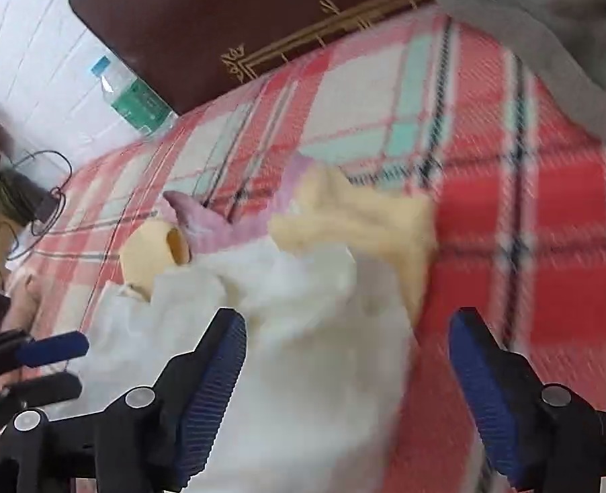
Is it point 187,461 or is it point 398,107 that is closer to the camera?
point 187,461

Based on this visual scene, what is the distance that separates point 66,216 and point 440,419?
32.37 inches

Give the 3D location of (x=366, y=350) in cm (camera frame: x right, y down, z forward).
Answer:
(2.4, 4.1, 15.5)

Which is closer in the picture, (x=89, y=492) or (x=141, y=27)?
(x=89, y=492)

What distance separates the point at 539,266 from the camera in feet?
0.477

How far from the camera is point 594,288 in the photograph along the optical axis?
0.411 ft

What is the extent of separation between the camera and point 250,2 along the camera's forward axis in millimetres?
361

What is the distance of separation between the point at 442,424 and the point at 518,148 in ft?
0.427

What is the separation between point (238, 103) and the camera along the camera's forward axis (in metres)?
0.413

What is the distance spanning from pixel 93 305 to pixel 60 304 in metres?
0.148

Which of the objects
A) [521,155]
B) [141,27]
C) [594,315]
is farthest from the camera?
[141,27]

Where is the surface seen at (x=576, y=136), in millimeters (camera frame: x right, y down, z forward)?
(125, -48, 154)

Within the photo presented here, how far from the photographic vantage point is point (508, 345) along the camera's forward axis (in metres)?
0.141

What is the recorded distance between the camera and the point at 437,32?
0.835 ft

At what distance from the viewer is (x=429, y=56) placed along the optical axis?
0.813 ft

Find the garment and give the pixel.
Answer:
(306, 342)

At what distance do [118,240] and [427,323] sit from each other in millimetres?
399

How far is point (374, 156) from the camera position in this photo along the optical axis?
24.0 centimetres
